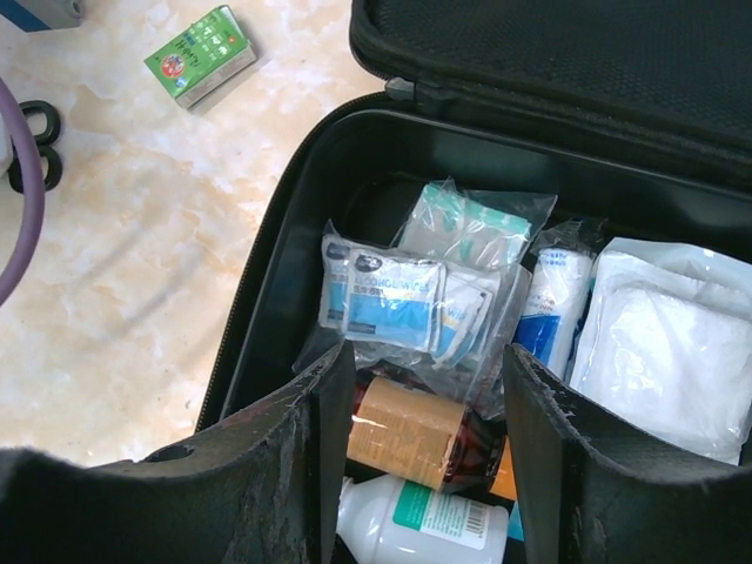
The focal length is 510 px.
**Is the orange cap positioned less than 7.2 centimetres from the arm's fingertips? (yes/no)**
no

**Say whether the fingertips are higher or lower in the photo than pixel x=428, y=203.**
lower

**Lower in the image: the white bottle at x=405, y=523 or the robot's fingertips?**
the white bottle at x=405, y=523

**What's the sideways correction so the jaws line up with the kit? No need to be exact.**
right: 11 centimetres

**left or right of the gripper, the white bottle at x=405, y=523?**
left

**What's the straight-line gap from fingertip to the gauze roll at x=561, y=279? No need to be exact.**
13 centimetres

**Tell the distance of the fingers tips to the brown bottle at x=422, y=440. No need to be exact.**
11 centimetres

